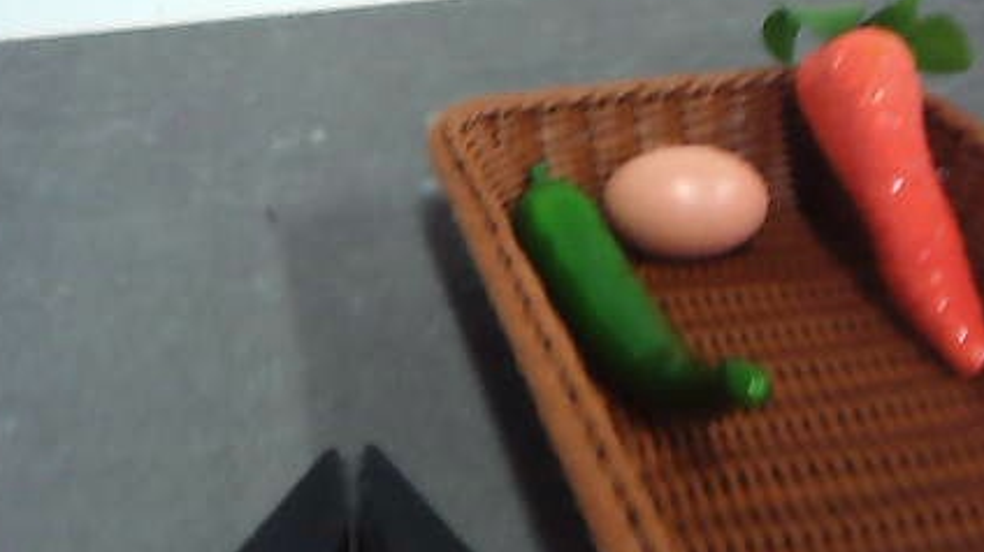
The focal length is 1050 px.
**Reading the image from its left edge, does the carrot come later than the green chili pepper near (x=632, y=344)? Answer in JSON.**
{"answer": "yes"}

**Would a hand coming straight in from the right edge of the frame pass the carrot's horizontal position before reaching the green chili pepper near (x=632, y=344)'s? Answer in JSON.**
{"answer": "yes"}

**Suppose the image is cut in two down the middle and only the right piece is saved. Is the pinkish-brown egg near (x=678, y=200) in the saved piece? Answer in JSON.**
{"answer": "yes"}

